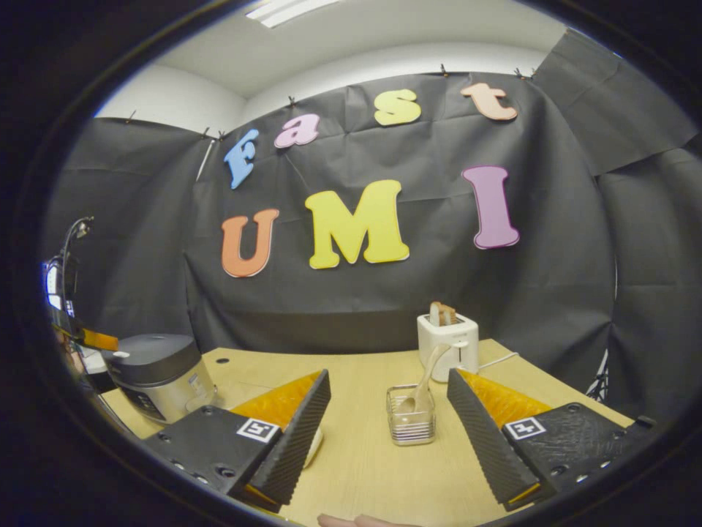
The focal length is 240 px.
> the depth at the toaster near (450, 337)? Tell me briefly.
About 48.3 centimeters from the camera.
> Estimate the distance between the camera and the chopstick holder near (410, 417). Tell me briefly.
27.1 centimeters from the camera.
> Which is closest to the camera between point (386, 419) and point (505, 146)? Tell me briefly.
Point (386, 419) is closest.
> What's nearer the camera in this picture, point (402, 404) or point (415, 422)? Tell me briefly.
point (415, 422)
